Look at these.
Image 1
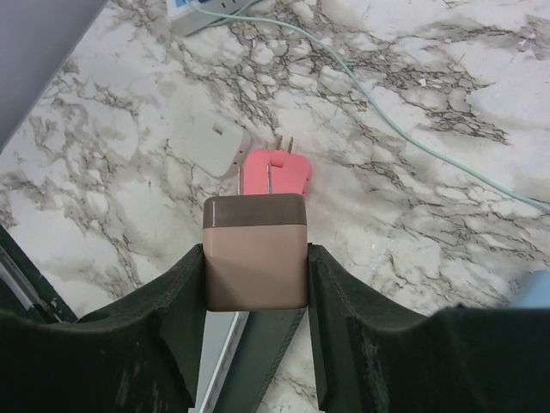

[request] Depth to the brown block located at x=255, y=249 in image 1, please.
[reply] about 5.0 inches
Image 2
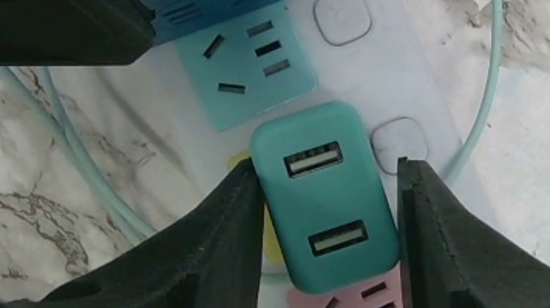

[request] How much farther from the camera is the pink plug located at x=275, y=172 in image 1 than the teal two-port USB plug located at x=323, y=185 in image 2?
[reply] 7.4 inches
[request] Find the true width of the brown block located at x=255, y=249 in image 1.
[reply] about 1.5 inches
